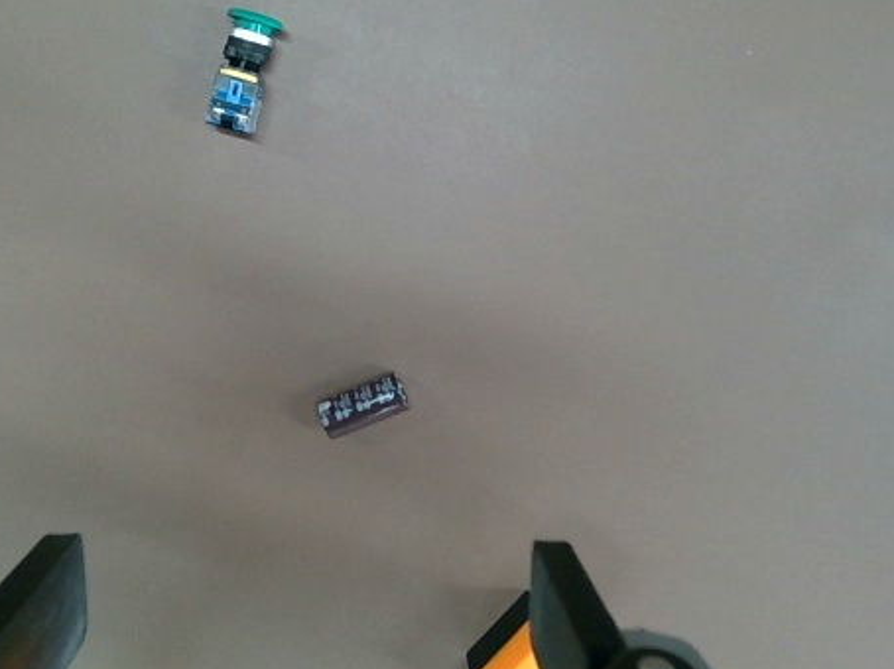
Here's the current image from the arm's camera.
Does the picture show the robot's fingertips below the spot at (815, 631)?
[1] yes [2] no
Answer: 2
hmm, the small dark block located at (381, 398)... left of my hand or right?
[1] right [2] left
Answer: 1
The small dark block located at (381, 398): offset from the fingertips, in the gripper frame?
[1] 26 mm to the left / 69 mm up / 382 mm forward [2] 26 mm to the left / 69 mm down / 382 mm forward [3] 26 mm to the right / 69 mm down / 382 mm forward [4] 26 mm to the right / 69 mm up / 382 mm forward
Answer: 3
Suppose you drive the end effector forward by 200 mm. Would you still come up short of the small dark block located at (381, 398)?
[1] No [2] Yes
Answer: 2
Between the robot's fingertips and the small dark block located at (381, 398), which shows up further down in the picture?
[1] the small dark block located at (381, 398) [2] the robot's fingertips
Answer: 2
